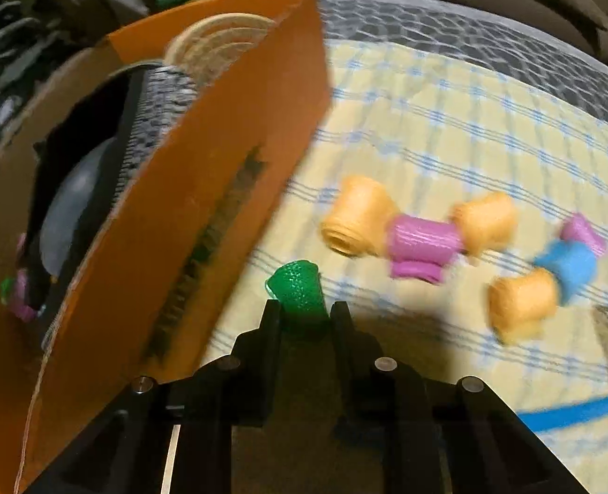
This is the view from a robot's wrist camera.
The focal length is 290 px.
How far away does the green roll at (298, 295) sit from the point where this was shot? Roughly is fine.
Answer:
12 cm
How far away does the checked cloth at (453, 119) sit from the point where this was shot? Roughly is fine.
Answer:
17 cm
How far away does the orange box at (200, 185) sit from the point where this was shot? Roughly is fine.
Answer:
9 cm
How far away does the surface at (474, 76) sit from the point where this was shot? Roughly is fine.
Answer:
19 cm
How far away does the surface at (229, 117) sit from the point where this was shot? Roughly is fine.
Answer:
9 cm
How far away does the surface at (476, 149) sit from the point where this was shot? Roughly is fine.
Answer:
15 cm
